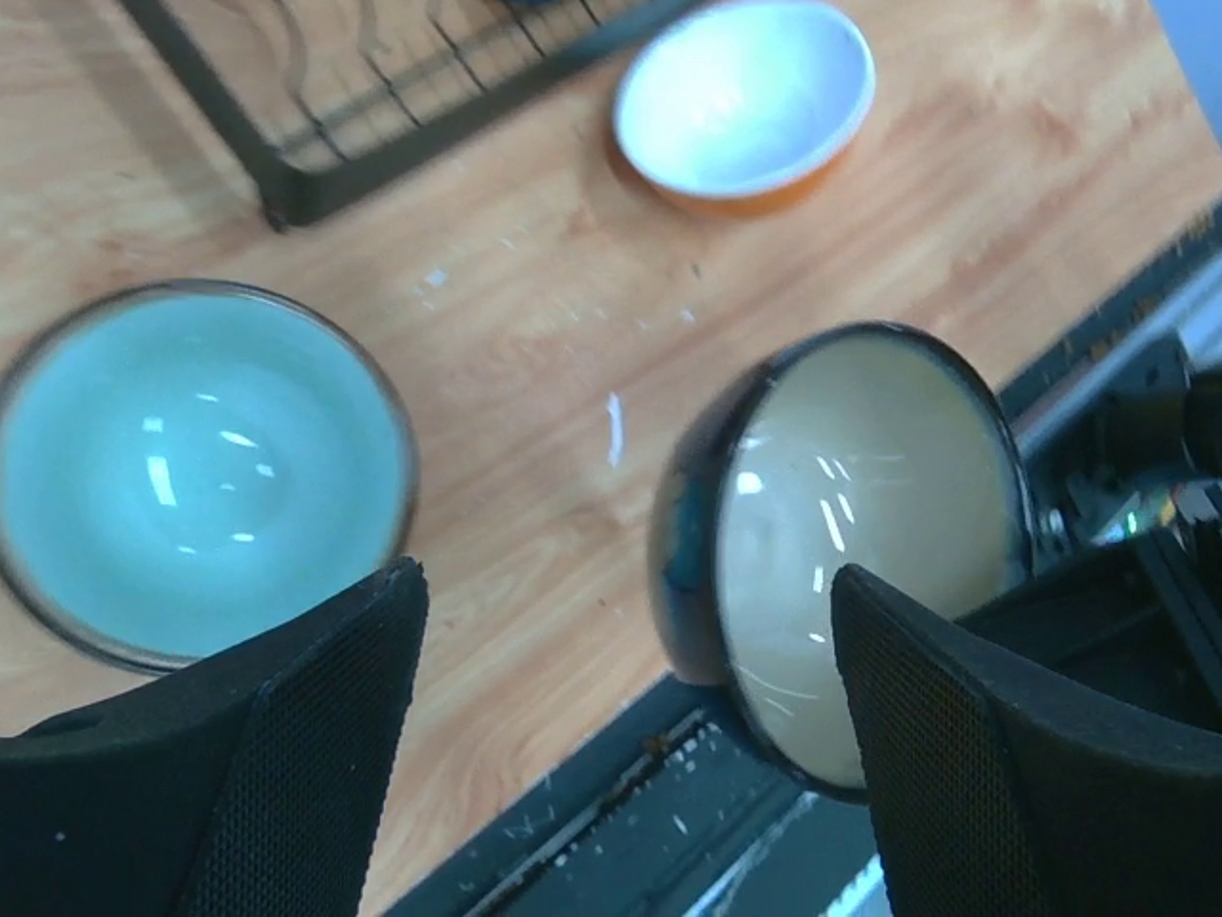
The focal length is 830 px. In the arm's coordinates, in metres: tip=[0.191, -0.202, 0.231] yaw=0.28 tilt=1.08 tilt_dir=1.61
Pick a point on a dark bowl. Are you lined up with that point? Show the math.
Dark bowl: at (875, 430)
Going straight down, the gripper lands at: (423, 580)
Error right in the image ≈ 0.099 m
Error up in the image ≈ 0.044 m
Image right, in the arm's axes = (cos(yaw), sin(yaw)) = (cos(0.28), sin(0.28)) = (0.961, 0.276)
Image up, in the arm's axes = (-sin(yaw), cos(yaw)) = (-0.276, 0.961)
Move = error right * image right + error up * image up = 0.099 * (0.961, 0.276) + 0.044 * (-0.276, 0.961) = (0.083, 0.070) m
New position = tip + move = (0.191, -0.202) + (0.083, 0.070) = (0.274, -0.132) m
Length of the move = sqrt(0.083^2 + 0.070^2) = 0.109 m
Lined up (within 0.02 m)? 0.109 >= 0.02, so no
